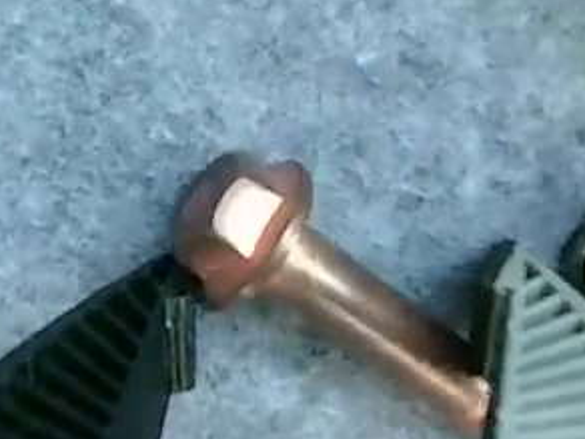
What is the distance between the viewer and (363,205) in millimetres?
116

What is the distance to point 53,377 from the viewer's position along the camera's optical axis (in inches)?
3.90

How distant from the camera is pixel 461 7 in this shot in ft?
0.354

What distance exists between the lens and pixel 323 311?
0.113 metres

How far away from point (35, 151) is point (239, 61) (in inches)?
1.07

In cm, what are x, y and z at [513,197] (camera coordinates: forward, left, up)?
(11.8, -2.8, 0.3)

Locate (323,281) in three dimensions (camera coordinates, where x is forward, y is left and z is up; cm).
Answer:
(11.1, -0.4, -0.7)

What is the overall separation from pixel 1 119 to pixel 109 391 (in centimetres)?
3.5

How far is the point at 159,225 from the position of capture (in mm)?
114

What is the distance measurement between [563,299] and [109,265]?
0.182 feet

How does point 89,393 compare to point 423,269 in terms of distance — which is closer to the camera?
point 89,393

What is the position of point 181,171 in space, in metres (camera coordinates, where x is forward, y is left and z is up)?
(0.112, 0.014, 0.006)

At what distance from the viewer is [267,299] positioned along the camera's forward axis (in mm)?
119

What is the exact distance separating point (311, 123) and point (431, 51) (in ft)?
0.056

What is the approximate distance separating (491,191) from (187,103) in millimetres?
41

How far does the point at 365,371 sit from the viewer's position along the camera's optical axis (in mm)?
125

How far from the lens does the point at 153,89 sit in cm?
10.7

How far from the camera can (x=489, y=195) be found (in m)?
0.118

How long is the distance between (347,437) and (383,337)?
2.1 centimetres
